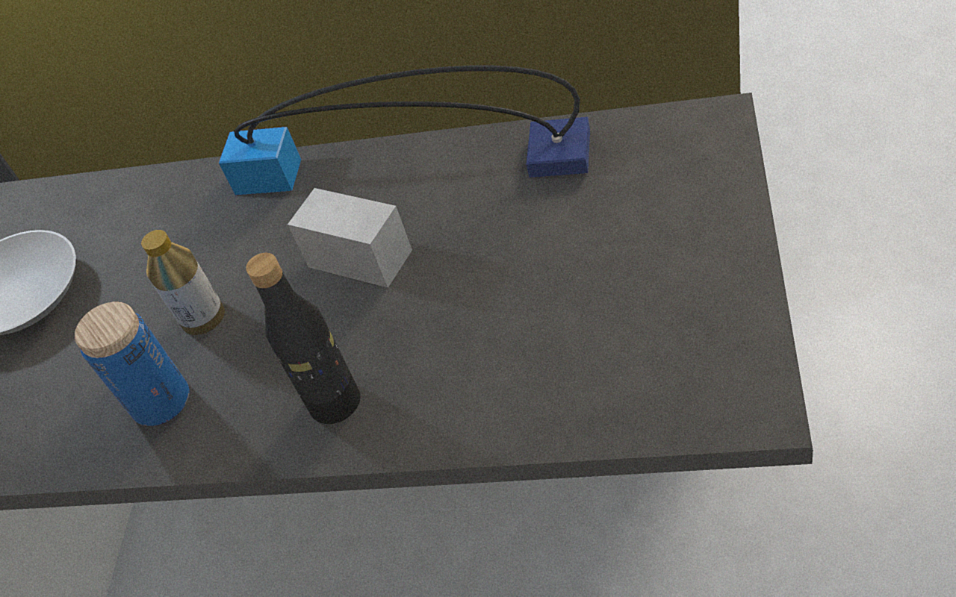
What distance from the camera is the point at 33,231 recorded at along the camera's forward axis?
1418 millimetres

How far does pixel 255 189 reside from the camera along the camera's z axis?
1.43 meters

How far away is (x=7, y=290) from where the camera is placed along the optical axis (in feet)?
4.62

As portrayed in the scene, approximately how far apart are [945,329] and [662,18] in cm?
91.9

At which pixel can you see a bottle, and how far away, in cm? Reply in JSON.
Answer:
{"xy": [304, 345], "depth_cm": 106.5}

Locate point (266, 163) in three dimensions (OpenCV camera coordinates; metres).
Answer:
(-0.275, -0.175, 1.390)

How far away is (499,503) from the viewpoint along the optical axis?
2029mm

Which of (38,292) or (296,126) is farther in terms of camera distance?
(296,126)

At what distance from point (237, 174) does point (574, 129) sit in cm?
44.5

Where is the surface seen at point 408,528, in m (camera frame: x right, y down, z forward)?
(-0.133, 0.437, 2.033)

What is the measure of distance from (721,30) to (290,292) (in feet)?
2.93

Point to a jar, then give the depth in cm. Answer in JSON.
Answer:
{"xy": [131, 363], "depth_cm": 113.1}

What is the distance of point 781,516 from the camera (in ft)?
6.23

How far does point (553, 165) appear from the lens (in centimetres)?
132.9

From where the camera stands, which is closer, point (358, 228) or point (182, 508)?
point (358, 228)

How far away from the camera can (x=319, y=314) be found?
108.0 centimetres

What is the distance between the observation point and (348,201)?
127.6 cm

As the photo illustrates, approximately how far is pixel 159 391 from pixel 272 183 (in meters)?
0.36

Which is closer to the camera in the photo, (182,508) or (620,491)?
(620,491)
